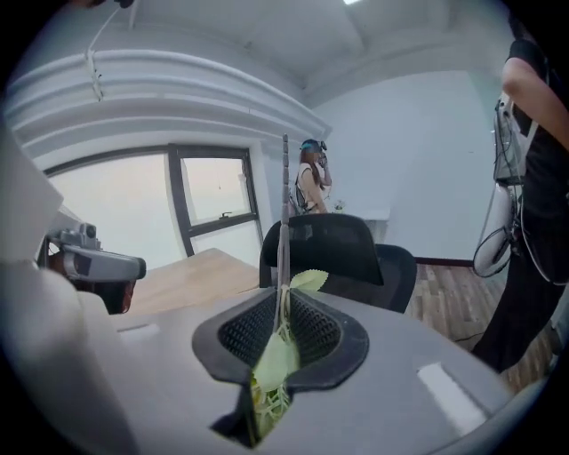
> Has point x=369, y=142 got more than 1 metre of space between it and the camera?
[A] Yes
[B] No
[A]
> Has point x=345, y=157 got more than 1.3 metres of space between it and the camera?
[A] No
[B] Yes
[B]
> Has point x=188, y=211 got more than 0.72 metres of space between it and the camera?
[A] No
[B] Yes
[B]
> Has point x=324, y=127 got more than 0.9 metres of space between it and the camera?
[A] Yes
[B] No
[A]
